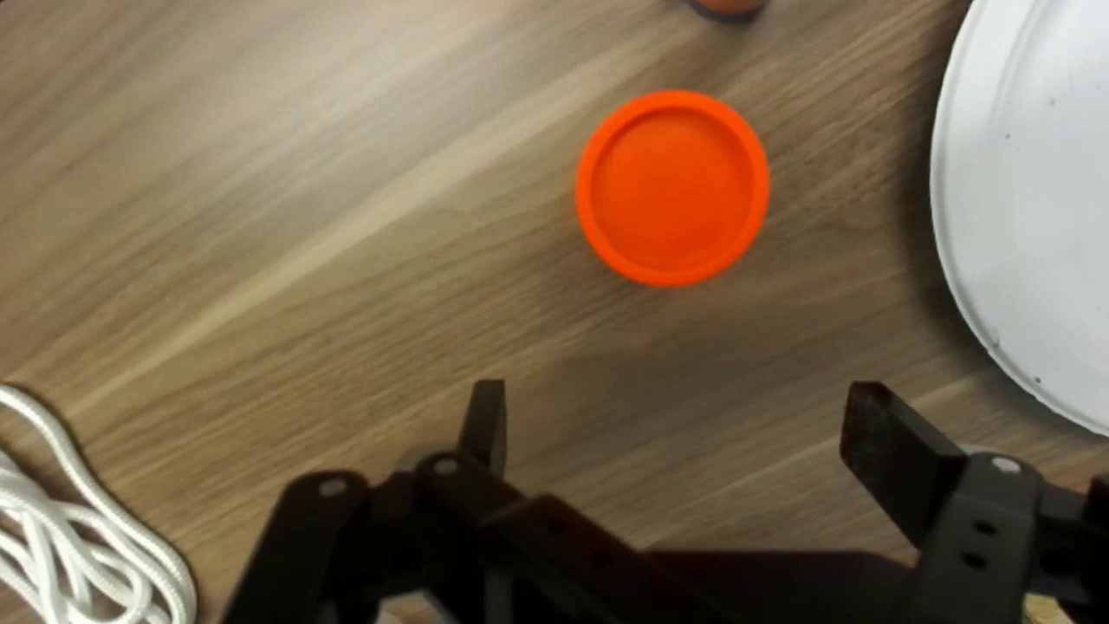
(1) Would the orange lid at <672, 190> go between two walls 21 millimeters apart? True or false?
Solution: false
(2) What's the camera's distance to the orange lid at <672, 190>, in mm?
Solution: 170
